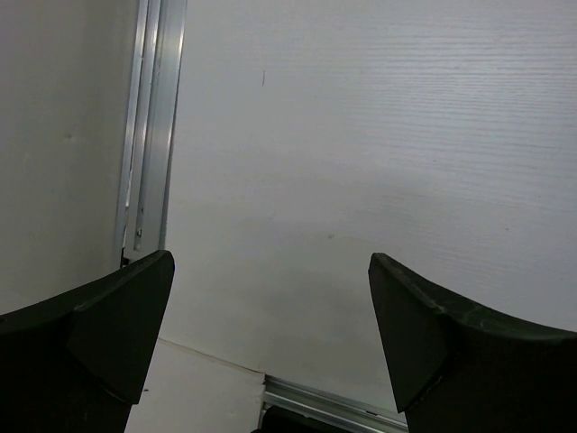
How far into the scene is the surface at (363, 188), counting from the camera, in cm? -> approximately 27.3 cm
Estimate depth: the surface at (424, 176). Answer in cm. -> approximately 25.9 cm
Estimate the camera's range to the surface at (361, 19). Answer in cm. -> approximately 26.1 cm
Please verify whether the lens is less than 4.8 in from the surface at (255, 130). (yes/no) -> no
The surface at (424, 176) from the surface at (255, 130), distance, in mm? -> approximately 138 mm
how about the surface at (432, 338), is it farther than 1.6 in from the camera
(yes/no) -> yes
